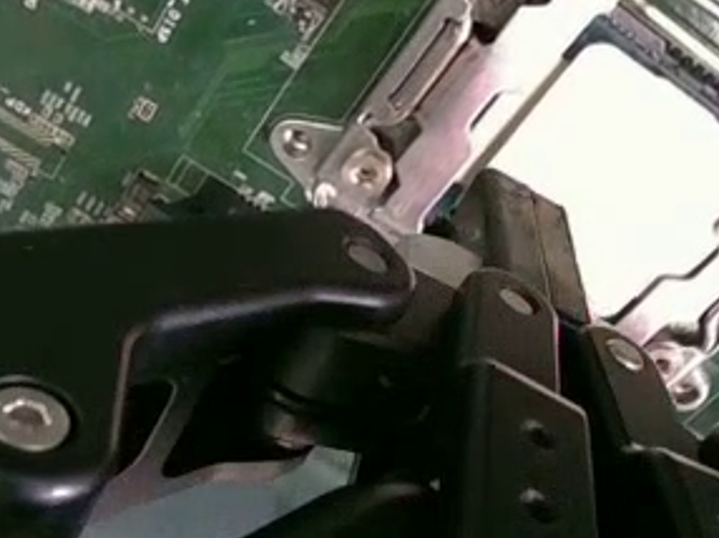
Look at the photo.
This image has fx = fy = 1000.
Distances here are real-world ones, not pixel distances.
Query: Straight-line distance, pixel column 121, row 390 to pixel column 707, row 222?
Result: My estimate is 123 mm.
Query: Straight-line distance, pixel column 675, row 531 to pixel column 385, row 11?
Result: My estimate is 107 mm.
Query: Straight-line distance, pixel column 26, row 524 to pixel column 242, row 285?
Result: My estimate is 35 mm.
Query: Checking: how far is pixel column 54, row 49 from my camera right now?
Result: I'd estimate 179 mm.
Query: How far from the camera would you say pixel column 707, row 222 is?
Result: I'd estimate 172 mm.
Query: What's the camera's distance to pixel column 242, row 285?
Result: 99 mm or so.
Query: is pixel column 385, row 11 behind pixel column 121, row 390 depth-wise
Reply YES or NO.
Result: YES.
